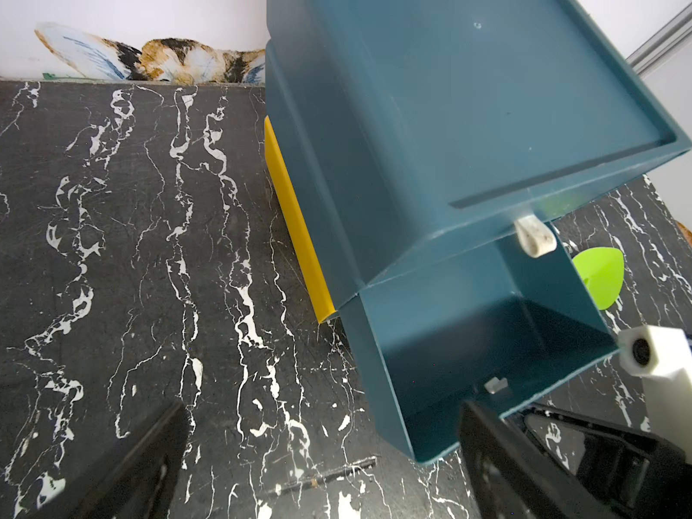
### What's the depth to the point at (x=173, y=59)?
About 0.363 meters

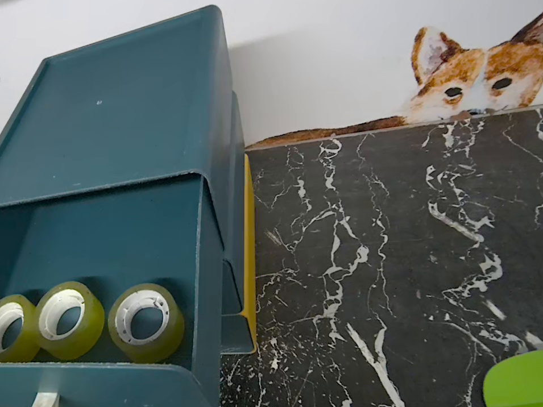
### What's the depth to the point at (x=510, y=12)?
About 0.518 meters

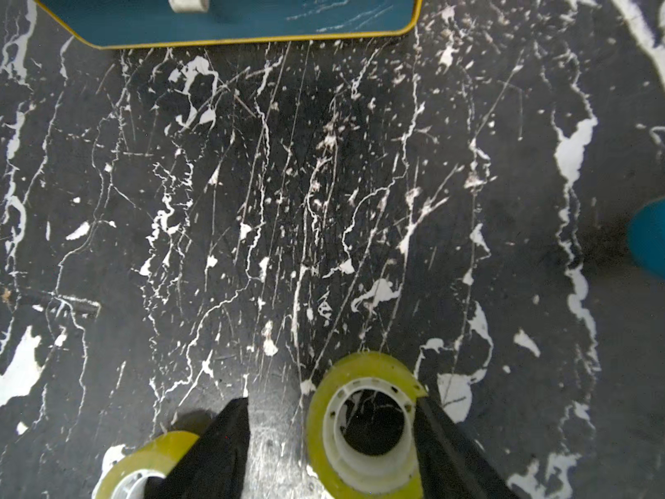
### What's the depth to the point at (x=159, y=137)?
About 0.154 meters

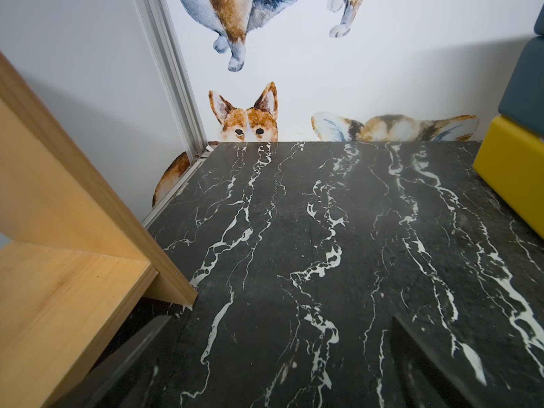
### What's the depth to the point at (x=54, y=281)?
About 0.162 meters

